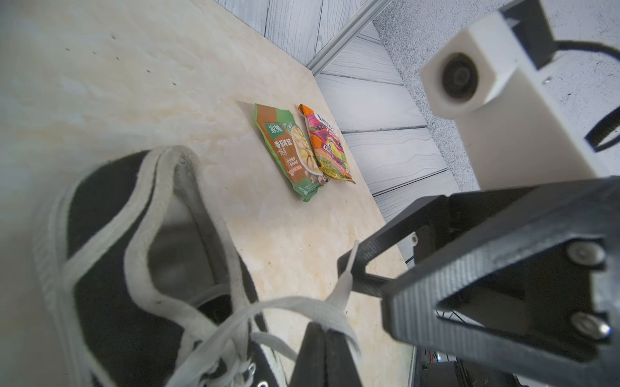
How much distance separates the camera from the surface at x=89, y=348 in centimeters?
The surface at x=89, y=348 is at a depth of 8.6 centimetres.
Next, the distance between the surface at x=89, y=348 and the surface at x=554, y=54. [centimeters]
As the crow flies, the surface at x=89, y=348 to the surface at x=554, y=54 is 21.3 centimetres.
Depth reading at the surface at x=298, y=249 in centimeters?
The scene depth at the surface at x=298, y=249 is 27.7 centimetres.
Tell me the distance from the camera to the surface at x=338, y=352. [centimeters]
The image puts the surface at x=338, y=352 at a depth of 7.1 centimetres.
